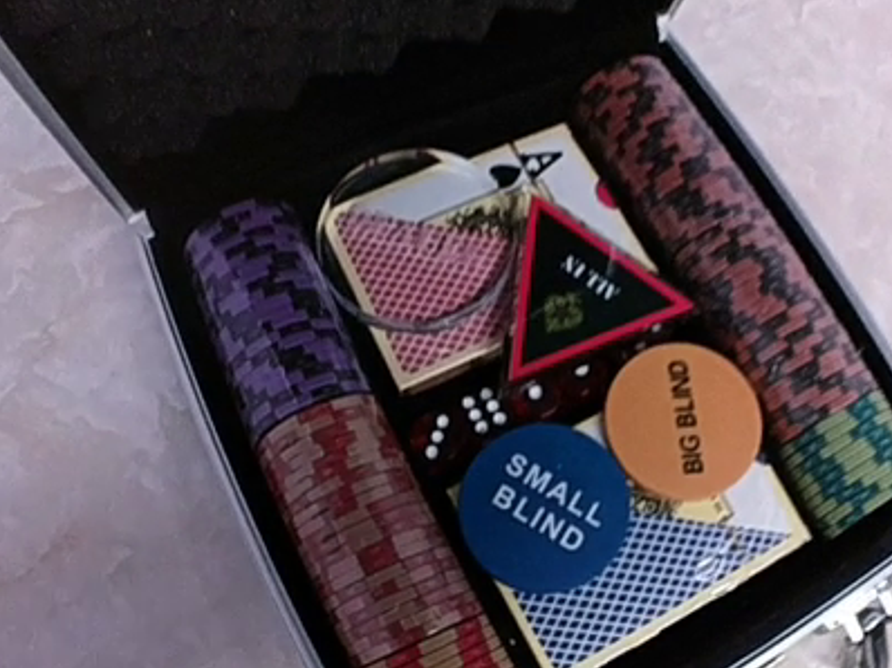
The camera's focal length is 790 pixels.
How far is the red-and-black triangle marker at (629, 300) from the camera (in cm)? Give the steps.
Real size ≈ 5.4 cm
Edges: (516, 288), (694, 307)
Size in pixels = √((694 − 516)² + (307 − 288)²) = 179 px
Depth = focal length × real size ÷ size in pixels = 790 × 5.4 ÷ 179 = 23.8 cm
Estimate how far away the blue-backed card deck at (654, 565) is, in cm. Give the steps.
Real size ≈ 3.1 cm
Edges: (631, 525), (685, 618)
Size in pixels = √((685 − 631)² + (618 − 525)²) = 108 px
Depth = focal length × real size ÷ size in pixels = 790 × 3.1 ÷ 108 = 22.7 cm
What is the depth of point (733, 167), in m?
0.248
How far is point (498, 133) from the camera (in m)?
0.256
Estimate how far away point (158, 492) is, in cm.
23.5
